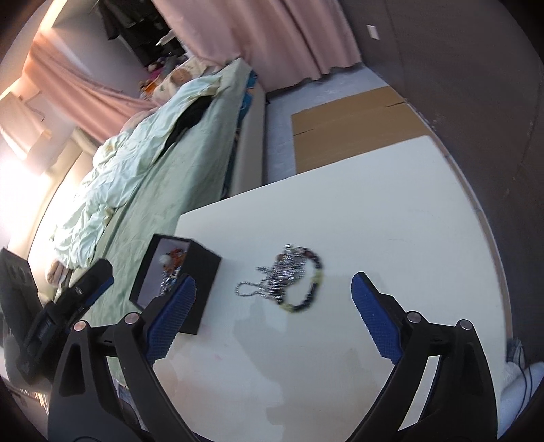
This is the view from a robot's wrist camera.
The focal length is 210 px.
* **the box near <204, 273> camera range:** 0.257 meters
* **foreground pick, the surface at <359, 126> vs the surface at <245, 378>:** the surface at <245, 378>
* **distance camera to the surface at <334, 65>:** 1.219 meters
